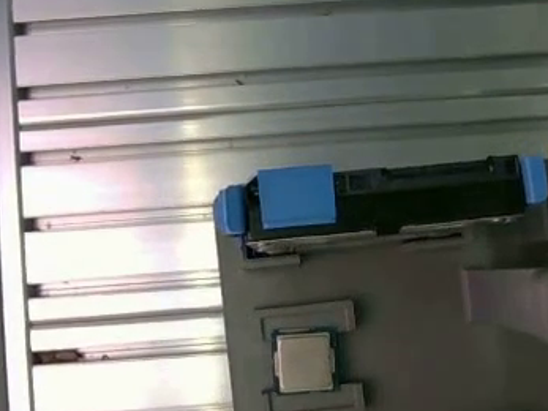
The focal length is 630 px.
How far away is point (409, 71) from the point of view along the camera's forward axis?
0.38 metres

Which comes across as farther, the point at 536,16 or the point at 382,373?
the point at 536,16

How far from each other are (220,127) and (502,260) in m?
0.19

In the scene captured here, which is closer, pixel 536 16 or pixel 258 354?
pixel 258 354

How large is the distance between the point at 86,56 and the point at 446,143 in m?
0.23

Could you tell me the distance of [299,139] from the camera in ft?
1.25

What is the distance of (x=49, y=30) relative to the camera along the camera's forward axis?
396 mm

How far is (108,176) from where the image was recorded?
0.38 metres

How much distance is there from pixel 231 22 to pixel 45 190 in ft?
0.50

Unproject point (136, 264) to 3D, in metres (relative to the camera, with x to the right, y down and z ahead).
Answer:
(-0.082, 0.036, 0.377)

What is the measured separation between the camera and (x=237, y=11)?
0.39 m

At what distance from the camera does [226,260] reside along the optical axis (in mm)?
368

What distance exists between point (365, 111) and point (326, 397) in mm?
171

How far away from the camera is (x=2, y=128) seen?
0.39m

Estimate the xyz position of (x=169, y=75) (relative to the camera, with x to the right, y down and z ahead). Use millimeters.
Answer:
(-63, -79, 389)

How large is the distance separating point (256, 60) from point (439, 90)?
11.3cm

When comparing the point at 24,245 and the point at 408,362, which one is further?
the point at 24,245

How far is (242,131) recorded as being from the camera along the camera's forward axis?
1.259ft

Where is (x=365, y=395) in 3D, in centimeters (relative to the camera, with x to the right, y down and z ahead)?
(5.3, 11.1, 35.7)

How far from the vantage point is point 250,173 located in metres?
0.38

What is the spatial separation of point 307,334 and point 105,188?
149mm
